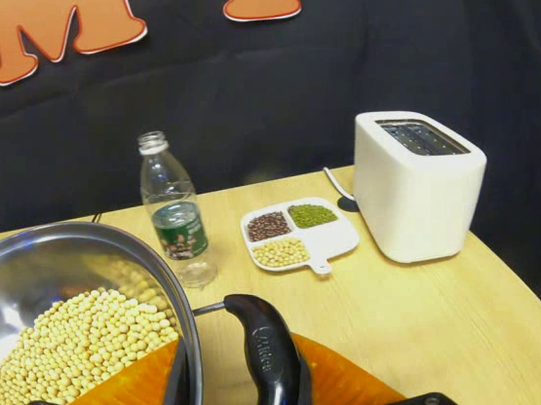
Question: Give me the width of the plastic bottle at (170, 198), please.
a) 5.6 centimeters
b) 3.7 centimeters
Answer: a)

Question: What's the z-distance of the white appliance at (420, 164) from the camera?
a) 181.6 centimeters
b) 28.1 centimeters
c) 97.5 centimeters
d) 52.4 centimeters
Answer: b)

